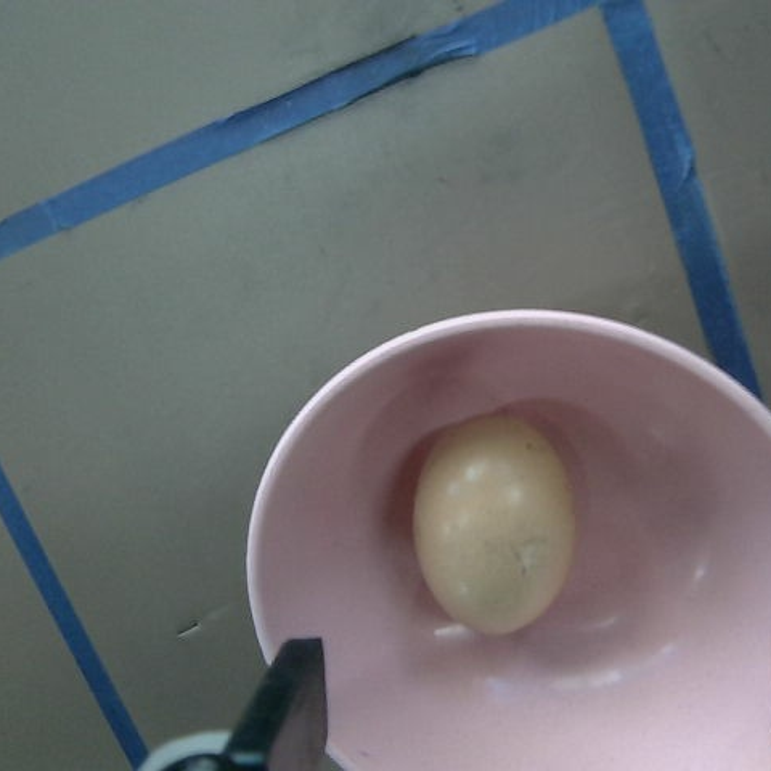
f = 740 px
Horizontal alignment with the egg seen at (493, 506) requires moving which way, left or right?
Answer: left
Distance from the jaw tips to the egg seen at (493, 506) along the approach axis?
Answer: ~2.9 cm
